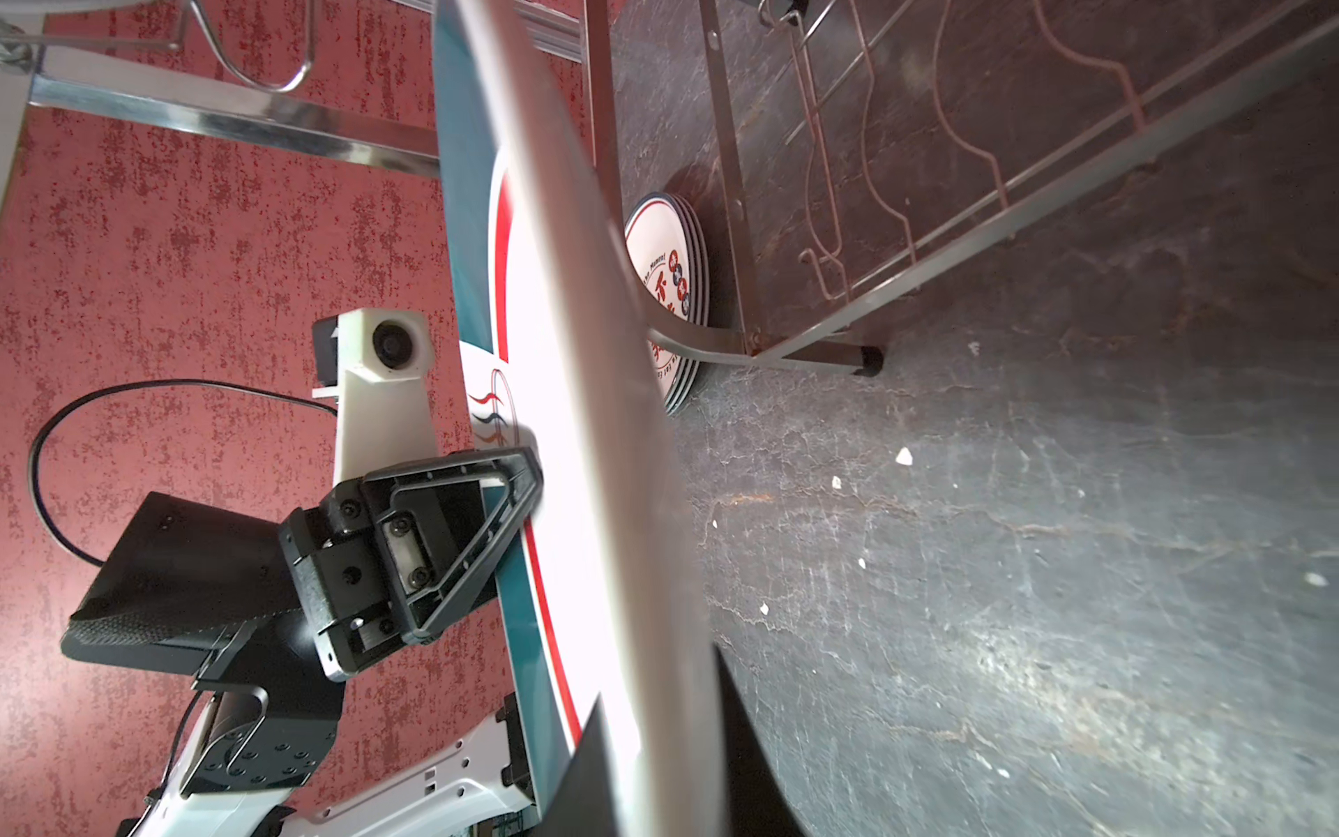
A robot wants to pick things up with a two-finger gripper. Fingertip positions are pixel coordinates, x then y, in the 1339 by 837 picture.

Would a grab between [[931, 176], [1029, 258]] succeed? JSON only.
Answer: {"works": false, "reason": "slips"}

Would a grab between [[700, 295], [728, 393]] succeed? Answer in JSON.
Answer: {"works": true}

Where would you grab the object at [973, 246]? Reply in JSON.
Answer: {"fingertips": [[696, 287], [745, 387]]}

